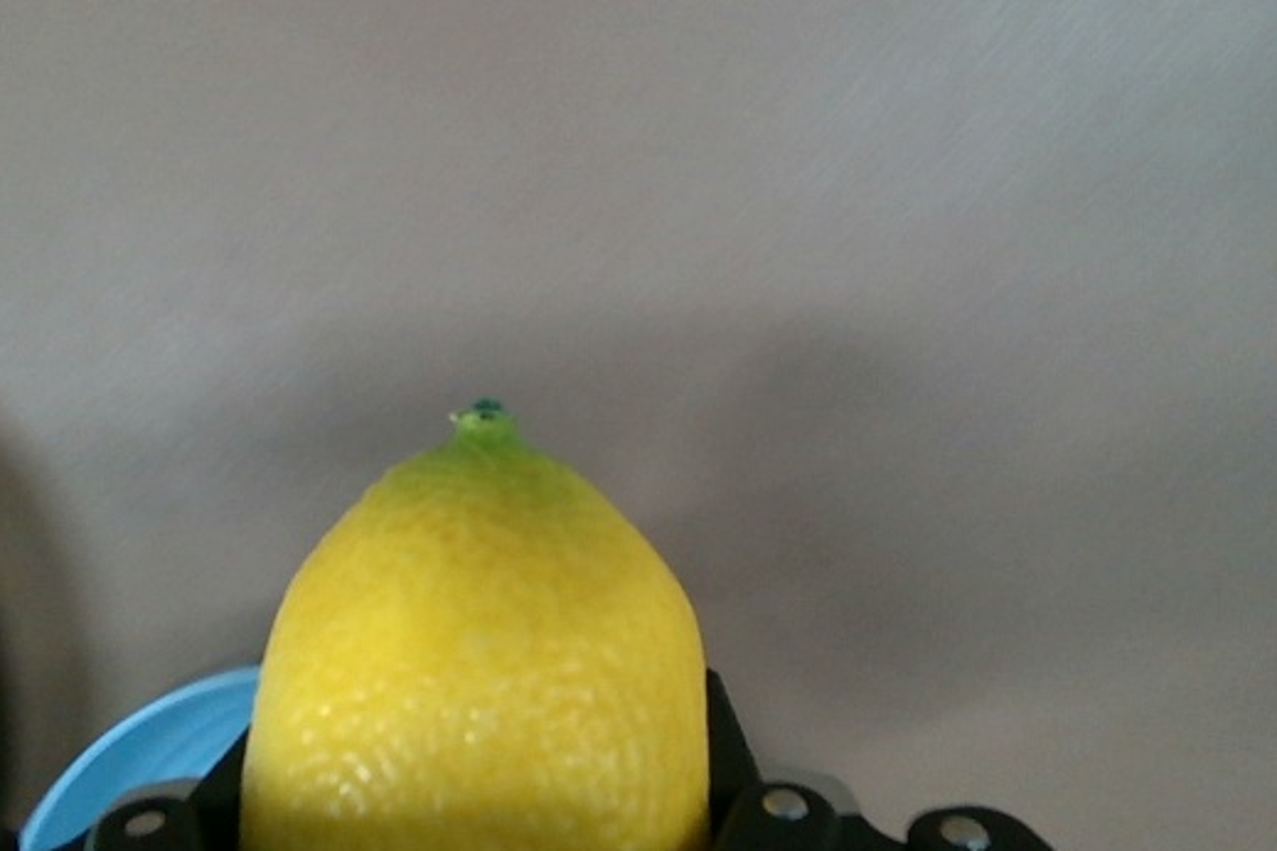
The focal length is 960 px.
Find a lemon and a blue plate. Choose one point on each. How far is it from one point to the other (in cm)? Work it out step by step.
Lemon: pixel (473, 768), depth ≈ 11.1 cm
Blue plate: pixel (183, 731), depth ≈ 23.3 cm
Offset in the image plane ≈ 9.4 cm
Depth offset = 23.3 - 11.1 = 12.2 cm
Straight-line distance = √(offset in the image plane² + depth offset²) = √(9.4² + 12.2²) = 15.4 cm
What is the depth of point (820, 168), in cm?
20.5
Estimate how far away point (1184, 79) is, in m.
0.191
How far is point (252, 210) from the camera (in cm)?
22.7
